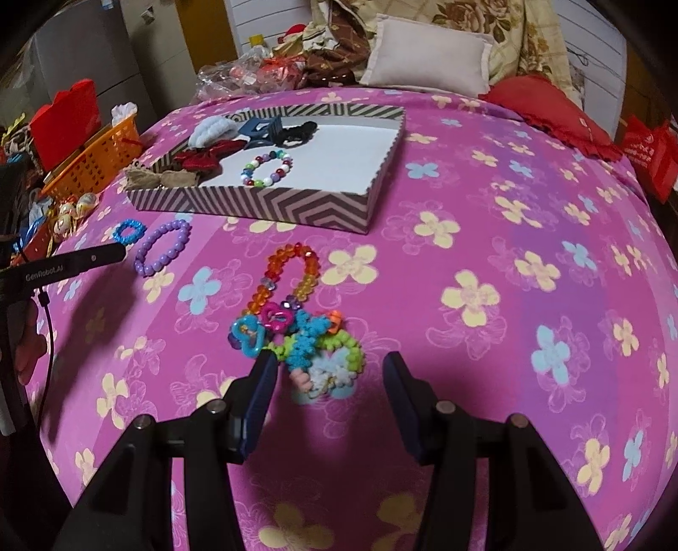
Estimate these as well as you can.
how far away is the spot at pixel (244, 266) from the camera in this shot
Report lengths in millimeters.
188
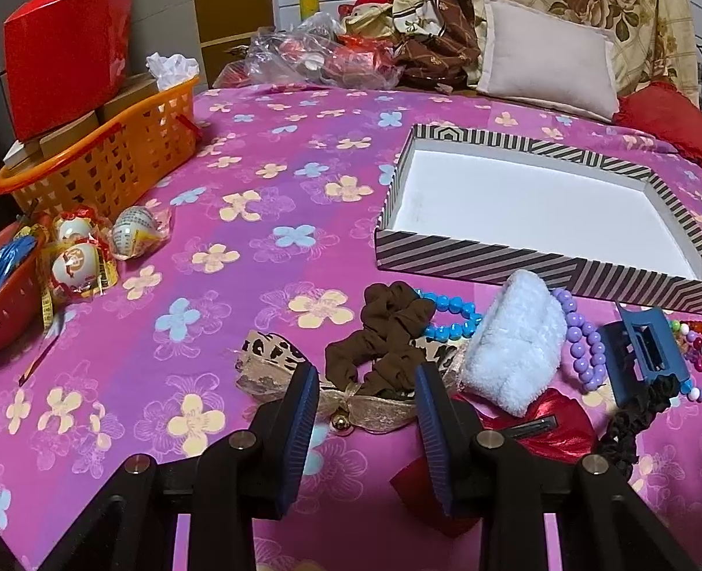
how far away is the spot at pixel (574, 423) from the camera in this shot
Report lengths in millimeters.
150
